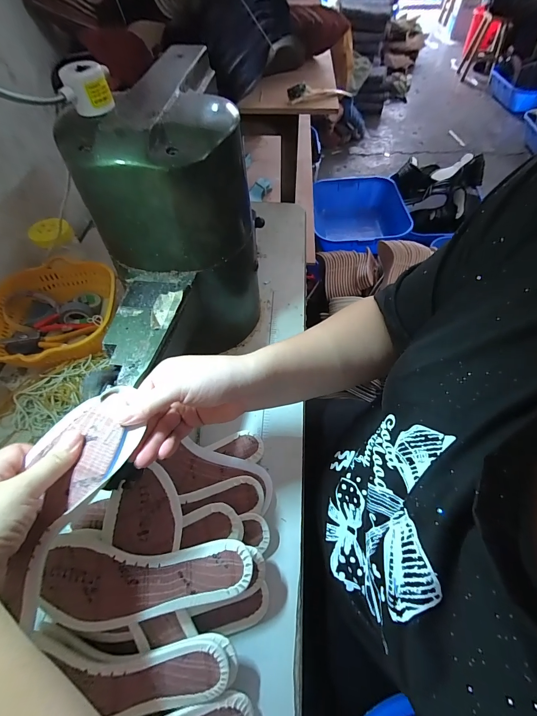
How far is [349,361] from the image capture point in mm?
332

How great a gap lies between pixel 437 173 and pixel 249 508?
1847 mm

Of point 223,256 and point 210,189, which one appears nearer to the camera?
point 210,189

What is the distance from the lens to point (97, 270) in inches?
22.67

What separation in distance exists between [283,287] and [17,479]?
20.44 inches

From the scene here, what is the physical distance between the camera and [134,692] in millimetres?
279

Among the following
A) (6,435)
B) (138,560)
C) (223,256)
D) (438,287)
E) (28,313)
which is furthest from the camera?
(28,313)

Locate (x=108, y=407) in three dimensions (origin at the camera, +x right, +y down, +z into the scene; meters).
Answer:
(-0.148, 0.046, 0.282)

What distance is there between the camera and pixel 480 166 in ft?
5.126

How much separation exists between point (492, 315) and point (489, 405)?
0.186ft

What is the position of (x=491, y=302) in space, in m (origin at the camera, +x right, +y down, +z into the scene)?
(0.144, -0.036, 0.197)

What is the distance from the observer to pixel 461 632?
0.507 ft

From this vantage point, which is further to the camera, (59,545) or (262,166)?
(262,166)

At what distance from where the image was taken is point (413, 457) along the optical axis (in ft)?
0.761

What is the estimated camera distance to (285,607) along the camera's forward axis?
350 millimetres

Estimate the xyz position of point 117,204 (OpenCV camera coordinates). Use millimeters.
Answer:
(-160, -162, 322)

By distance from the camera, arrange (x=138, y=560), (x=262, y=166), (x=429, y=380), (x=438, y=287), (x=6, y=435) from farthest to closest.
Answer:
(x=262, y=166) → (x=6, y=435) → (x=138, y=560) → (x=438, y=287) → (x=429, y=380)

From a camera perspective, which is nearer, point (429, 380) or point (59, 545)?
point (429, 380)

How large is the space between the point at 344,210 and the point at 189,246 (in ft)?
5.444

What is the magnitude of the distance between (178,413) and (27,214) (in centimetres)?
56.2

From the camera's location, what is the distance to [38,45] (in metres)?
0.584

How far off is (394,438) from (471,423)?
0.059m

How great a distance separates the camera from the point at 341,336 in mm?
334
